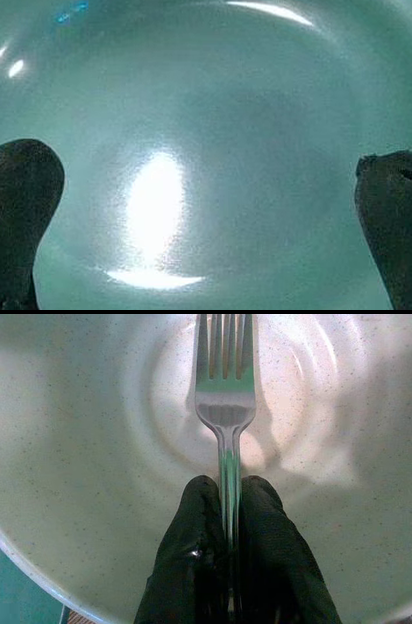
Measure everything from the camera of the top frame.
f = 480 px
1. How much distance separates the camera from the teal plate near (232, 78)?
Approximately 0.185 m.
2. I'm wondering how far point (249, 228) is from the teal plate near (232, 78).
Approximately 0.063 m.
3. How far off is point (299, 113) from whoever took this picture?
Approximately 0.172 m.
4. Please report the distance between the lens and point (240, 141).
Approximately 0.170 m.
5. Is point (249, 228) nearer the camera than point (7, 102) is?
Yes.
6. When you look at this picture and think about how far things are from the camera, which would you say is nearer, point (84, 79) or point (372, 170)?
Point (372, 170).
